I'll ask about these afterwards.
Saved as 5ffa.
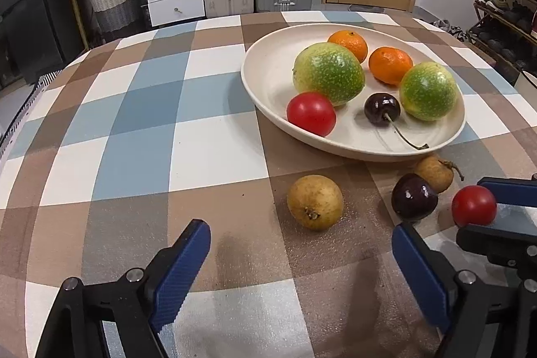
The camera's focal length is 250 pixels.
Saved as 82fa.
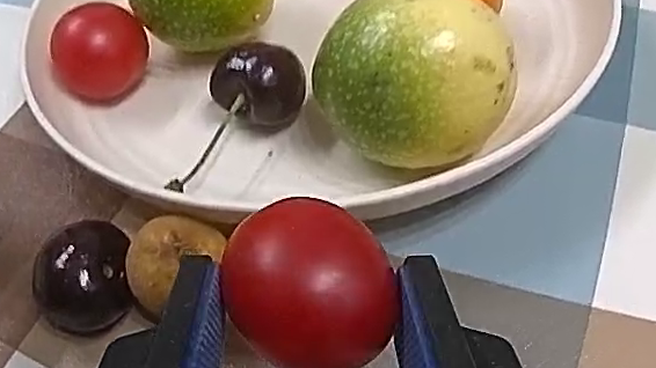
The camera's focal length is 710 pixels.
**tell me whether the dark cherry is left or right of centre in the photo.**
left

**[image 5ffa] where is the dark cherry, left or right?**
right

